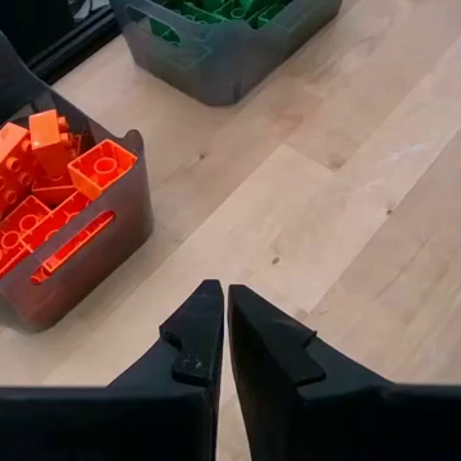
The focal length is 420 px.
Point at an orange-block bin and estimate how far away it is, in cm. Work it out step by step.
Position in the image: (104, 164)
Endpoints: (75, 186), (121, 147)
Apparent size = √((121 − 75)² + (186 − 147)²) = 60 px
Real size ≈ 3.6 cm
Distance from the camera = focal length × real size ÷ apparent size = 420 × 3.6 ÷ 60 = 25.2 cm
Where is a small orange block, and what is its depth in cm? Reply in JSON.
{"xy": [1, 250], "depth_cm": 27.8}
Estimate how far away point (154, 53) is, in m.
0.34
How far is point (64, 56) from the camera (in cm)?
38.0
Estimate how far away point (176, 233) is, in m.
0.29
